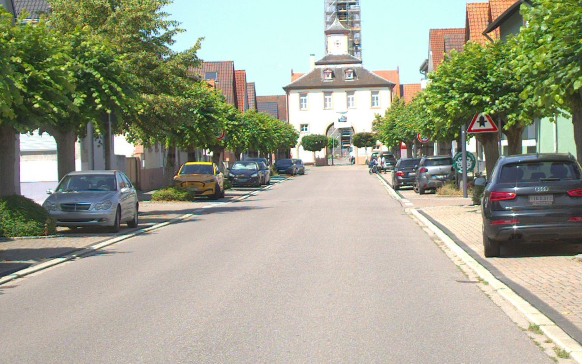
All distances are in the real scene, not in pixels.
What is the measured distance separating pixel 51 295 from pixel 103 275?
3262mm

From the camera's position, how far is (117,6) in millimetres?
45922

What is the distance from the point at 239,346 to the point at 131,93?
2772cm

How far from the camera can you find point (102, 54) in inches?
1548

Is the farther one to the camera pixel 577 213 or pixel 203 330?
pixel 577 213

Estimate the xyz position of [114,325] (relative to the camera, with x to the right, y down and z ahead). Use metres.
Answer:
(-1.65, 1.34, 14.53)

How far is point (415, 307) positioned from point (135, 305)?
3.11m

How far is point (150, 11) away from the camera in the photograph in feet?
149

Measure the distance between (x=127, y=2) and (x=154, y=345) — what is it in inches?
1349

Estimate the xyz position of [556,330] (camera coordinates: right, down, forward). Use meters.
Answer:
(2.40, 1.33, 13.89)

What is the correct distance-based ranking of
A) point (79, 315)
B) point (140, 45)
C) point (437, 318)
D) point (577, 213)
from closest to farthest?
point (437, 318)
point (79, 315)
point (577, 213)
point (140, 45)

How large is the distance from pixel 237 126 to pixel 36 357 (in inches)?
2301

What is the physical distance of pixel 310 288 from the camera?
18.4 metres

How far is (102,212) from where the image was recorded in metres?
34.3

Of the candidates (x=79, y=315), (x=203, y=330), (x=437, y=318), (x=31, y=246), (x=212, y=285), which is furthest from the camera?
(x=31, y=246)

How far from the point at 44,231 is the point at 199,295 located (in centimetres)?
1516

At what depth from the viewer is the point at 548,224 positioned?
76.1 feet

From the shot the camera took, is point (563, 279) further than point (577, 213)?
No

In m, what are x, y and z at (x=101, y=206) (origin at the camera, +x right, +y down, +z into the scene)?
(-4.23, 0.55, 34.61)

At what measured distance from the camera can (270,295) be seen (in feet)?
57.2

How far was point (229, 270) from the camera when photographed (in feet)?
70.9

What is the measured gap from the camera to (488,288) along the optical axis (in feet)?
62.0
